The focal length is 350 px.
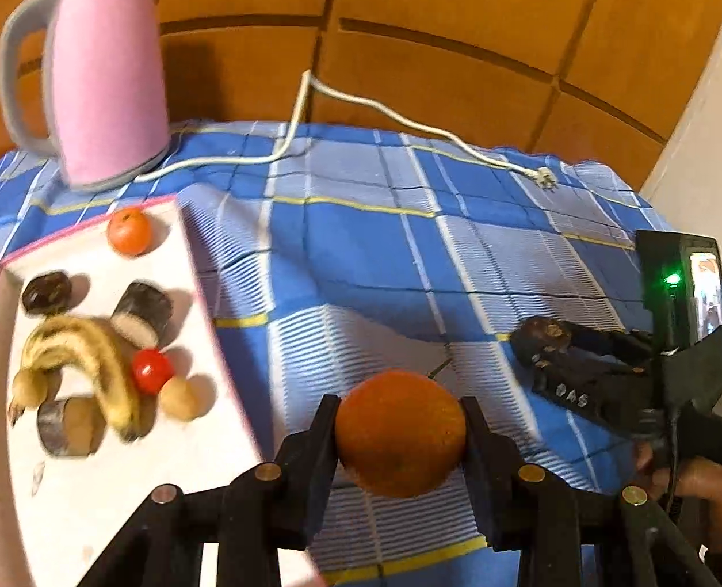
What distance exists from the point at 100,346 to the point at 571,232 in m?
0.50

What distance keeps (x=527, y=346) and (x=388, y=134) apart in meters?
0.37

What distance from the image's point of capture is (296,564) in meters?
0.12

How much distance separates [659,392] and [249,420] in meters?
0.21

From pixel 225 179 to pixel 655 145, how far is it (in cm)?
86.0

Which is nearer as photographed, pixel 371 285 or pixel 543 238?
pixel 371 285

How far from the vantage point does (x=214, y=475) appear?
150 millimetres

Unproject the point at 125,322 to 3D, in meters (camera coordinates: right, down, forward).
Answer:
(-0.137, 0.015, 0.172)

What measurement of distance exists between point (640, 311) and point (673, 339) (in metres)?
0.28

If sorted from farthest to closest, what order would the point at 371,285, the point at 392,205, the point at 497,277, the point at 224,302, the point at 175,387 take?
the point at 392,205
the point at 497,277
the point at 371,285
the point at 224,302
the point at 175,387

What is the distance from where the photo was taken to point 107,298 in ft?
0.70

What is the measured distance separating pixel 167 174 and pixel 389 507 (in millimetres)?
363

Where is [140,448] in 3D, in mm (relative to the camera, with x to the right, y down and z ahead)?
(-121, 79, 149)

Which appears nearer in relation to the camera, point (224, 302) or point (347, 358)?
point (347, 358)

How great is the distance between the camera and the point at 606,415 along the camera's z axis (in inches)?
5.26

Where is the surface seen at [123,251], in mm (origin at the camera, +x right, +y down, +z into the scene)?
(-184, -34, 226)

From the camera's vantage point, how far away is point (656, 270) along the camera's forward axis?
11.8 cm

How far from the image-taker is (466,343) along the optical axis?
0.24 metres

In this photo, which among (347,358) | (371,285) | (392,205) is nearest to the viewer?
(347,358)

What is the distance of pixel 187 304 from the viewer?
220mm

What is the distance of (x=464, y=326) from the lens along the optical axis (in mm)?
256

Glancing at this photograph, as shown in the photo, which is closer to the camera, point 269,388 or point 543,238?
point 269,388

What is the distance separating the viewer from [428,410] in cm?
9.4
